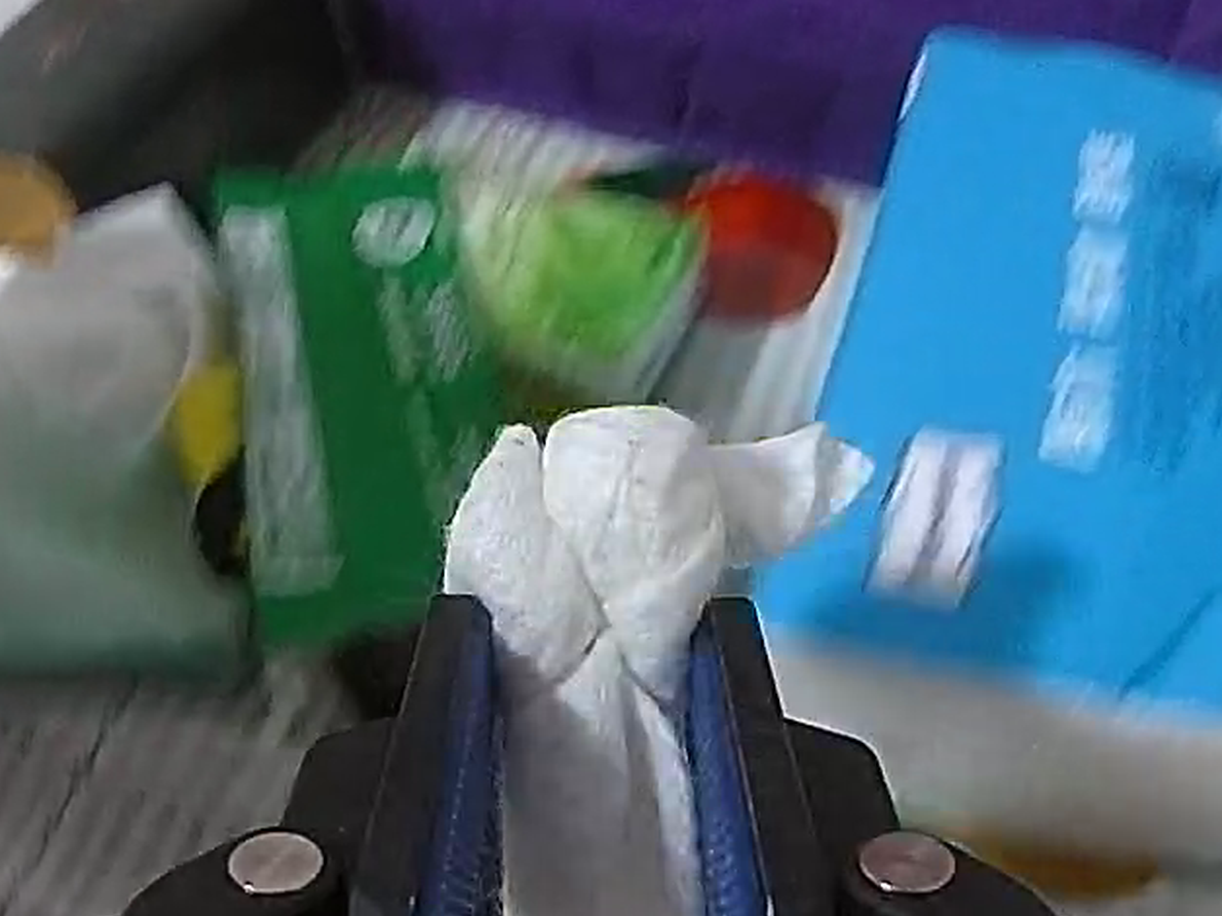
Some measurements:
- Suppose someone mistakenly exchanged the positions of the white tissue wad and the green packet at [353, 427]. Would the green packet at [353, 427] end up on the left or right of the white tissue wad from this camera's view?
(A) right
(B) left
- (A)
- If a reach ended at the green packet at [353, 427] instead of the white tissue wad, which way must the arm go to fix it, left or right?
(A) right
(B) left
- (A)
